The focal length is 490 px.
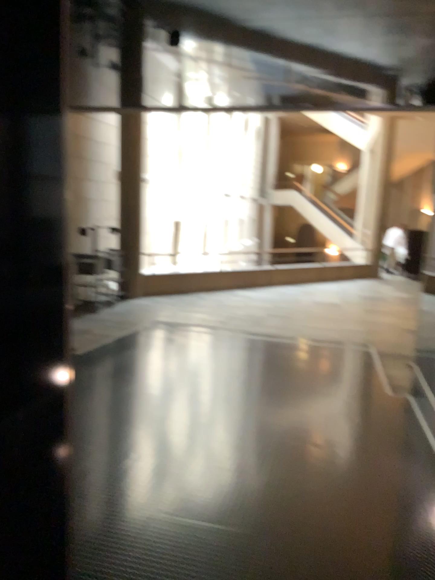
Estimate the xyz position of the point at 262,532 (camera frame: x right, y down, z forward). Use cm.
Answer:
(23, 125, 252)

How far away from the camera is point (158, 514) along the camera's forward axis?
2623 mm

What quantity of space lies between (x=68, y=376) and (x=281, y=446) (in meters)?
2.75

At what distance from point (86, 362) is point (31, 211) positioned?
407mm

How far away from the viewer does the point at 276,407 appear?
171 inches

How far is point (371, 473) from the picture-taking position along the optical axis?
3.27 m

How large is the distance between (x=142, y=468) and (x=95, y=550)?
2.70ft

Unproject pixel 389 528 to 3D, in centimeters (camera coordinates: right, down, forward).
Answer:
(92, 129, 265)

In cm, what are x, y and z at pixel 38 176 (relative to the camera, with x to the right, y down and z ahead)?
(-38, -23, 103)

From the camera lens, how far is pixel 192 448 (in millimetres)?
3502

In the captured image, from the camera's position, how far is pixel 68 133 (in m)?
1.10

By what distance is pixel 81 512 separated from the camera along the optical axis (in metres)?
2.54

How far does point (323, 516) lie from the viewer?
2.71 m

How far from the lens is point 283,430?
12.8ft

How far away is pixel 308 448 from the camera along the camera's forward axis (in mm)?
3588
